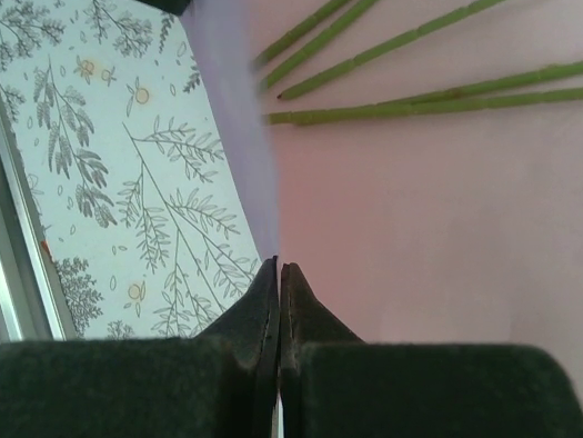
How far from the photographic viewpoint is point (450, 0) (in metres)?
0.198

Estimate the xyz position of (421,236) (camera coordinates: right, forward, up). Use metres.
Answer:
(0.058, 0.196, -0.008)

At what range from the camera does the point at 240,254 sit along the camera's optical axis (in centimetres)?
21.9

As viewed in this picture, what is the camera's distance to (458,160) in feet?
0.636

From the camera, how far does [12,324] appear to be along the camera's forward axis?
254 mm

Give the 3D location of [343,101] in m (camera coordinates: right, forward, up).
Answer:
(0.025, 0.209, 0.056)

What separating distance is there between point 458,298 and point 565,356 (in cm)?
4.7

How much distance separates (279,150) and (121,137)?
0.304 feet

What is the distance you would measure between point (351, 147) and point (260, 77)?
0.060m

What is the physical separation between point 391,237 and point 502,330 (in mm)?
61

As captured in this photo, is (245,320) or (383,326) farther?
(383,326)

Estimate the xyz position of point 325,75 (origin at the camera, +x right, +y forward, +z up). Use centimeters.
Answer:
(1.7, 21.2, 7.0)

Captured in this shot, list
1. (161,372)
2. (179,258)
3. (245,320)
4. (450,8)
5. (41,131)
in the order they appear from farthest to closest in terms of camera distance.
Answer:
(41,131)
(179,258)
(450,8)
(245,320)
(161,372)

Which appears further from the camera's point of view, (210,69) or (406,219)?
(210,69)

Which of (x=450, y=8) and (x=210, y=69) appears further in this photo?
(x=210, y=69)

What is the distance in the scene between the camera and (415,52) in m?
0.201

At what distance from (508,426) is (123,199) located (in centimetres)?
23.4

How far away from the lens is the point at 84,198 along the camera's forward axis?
245 millimetres

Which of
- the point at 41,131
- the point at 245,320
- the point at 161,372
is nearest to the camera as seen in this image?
the point at 161,372

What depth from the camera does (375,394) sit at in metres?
0.032

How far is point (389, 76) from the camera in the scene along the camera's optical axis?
8.01 inches

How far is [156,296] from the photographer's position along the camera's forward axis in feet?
0.754

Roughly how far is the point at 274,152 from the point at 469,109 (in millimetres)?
91
